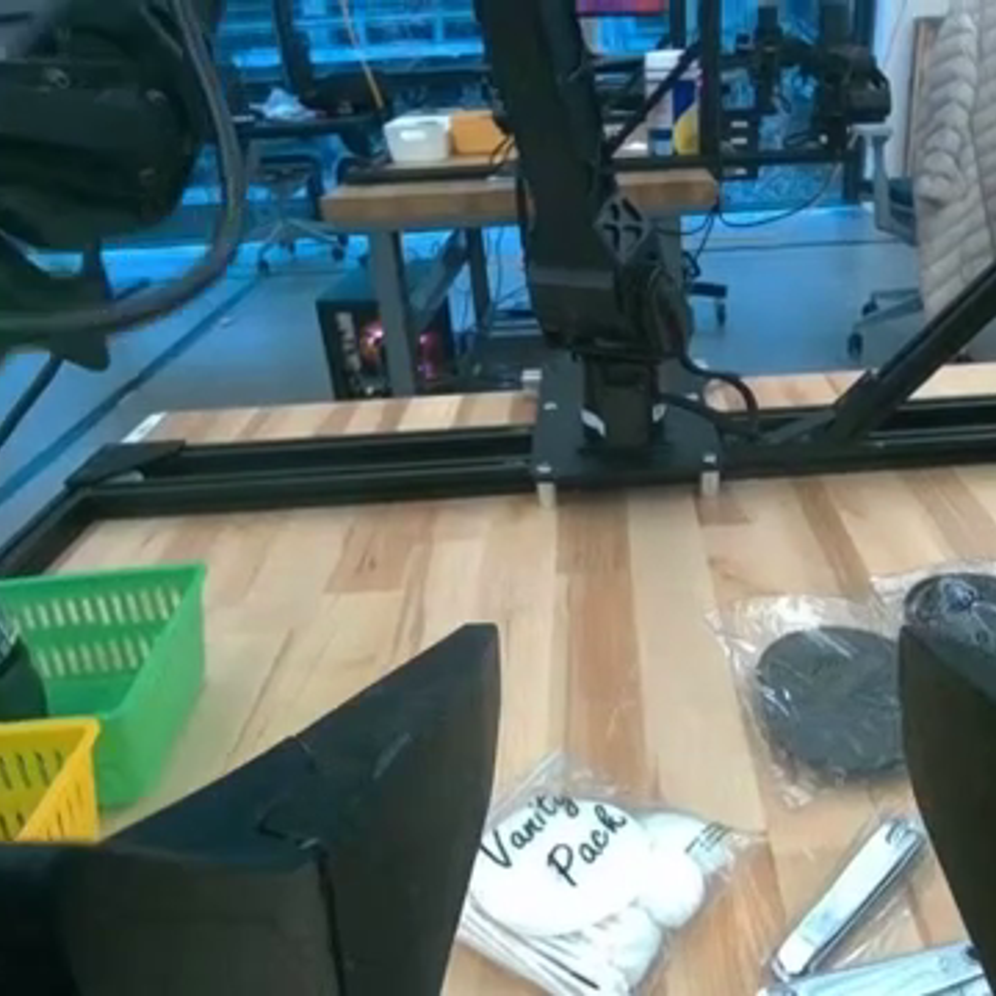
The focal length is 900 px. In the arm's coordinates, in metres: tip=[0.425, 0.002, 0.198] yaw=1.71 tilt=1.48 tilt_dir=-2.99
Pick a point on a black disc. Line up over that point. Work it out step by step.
Black disc: pixel (831, 695)
Where the gripper would land: below the image
Offset right in the image ~ 0.065 m
Offset up in the image ~ 0.238 m
Image right, in the arm's axes = (cos(yaw), sin(yaw)) = (cos(1.71), sin(1.71)) = (-0.139, 0.990)
Image up, in the arm's axes = (-sin(yaw), cos(yaw)) = (-0.990, -0.139)
Move = offset right * image right + offset up * image up = 0.065 * (-0.139, 0.990) + 0.238 * (-0.990, -0.139) = (-0.245, 0.031) m
Target = tip + move = (0.425, 0.002) + (-0.245, 0.031) = (0.180, 0.033) m
Length of the move = sqrt((-0.245)**2 + 0.031**2) = 0.247 m
Already lined up (within 0.02 m)? 0.247 >= 0.02, so no
